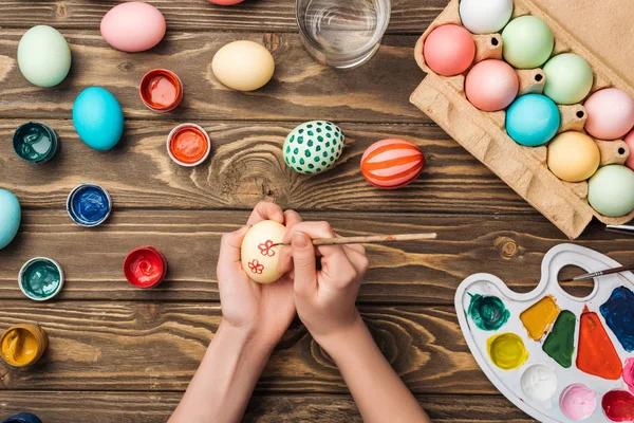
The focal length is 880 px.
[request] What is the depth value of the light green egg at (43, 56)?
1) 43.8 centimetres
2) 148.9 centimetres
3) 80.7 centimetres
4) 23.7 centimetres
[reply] 3)
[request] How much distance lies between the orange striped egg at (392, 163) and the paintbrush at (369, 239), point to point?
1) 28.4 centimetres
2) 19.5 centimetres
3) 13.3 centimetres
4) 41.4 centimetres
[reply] 3)
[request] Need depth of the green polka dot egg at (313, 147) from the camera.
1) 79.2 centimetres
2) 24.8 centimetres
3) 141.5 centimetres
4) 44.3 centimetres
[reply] 1)
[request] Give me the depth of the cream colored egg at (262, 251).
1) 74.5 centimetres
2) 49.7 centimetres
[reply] 1)
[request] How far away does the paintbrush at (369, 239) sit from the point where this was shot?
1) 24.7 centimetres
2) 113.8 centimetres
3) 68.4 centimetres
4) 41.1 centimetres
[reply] 3)
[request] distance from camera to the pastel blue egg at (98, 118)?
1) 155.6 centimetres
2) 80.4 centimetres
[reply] 2)
